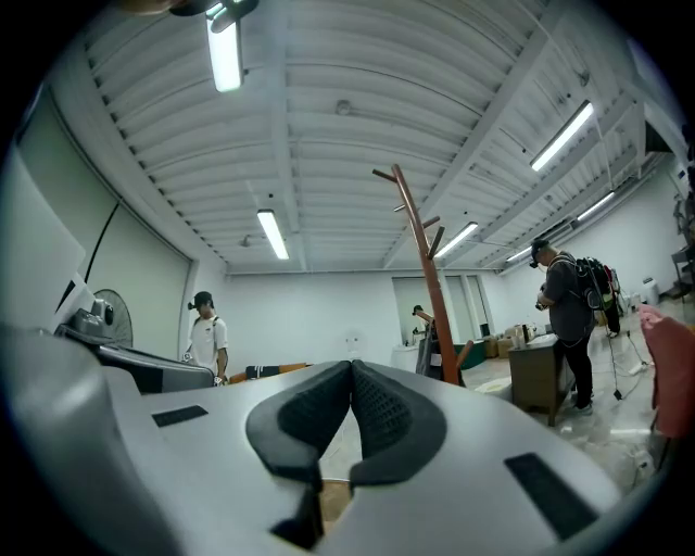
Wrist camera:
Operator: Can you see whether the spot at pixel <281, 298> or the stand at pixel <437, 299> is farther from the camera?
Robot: spot at pixel <281, 298>
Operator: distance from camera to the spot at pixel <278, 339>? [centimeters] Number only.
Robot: 400.2
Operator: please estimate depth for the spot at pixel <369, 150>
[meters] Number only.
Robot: 1.792
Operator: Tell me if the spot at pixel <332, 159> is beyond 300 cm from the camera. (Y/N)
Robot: N.
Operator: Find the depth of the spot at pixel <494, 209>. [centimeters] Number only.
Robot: 281.3
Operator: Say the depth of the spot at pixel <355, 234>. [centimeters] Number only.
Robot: 353.2
